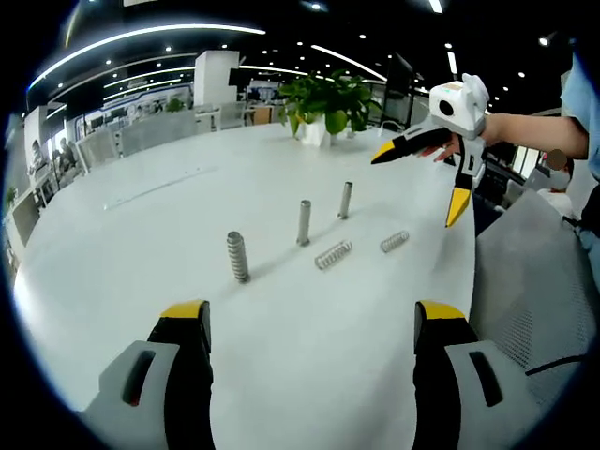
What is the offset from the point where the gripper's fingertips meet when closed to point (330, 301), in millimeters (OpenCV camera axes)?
(19, 21, 66)

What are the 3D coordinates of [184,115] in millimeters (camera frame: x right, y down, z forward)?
(-635, -533, 772)

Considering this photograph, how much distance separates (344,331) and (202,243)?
0.656 ft

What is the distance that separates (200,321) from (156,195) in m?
0.382

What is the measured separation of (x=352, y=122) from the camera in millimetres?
657

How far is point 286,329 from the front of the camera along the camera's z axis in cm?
15.3

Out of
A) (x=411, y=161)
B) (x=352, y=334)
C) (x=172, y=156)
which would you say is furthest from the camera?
(x=411, y=161)

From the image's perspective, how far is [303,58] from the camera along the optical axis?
4.520 metres

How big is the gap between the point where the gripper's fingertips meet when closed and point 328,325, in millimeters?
58

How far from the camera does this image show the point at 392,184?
1.486ft

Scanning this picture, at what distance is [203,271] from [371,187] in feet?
1.193

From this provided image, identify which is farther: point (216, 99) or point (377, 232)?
point (216, 99)

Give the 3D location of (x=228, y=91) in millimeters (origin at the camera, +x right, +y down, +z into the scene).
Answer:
(-2050, -3303, 4040)

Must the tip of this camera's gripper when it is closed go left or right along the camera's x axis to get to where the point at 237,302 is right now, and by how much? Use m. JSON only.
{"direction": "left", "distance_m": 0.071}

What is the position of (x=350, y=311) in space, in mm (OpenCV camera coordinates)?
(40, 88, 172)

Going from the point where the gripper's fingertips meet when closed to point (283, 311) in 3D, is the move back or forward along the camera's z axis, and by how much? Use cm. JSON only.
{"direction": "forward", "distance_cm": 5.3}

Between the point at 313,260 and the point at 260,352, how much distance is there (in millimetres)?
122

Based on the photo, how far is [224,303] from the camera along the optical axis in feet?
0.548

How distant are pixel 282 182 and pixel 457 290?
0.364 meters

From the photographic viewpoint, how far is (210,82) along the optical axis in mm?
3571

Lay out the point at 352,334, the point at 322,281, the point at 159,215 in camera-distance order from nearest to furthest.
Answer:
1. the point at 352,334
2. the point at 322,281
3. the point at 159,215

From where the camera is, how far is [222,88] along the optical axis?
3.889 meters

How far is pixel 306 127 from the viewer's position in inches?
26.49

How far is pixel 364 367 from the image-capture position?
4.87 inches

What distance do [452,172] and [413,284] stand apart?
0.764 meters

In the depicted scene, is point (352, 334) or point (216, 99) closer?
point (352, 334)

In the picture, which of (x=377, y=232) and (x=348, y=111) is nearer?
(x=377, y=232)
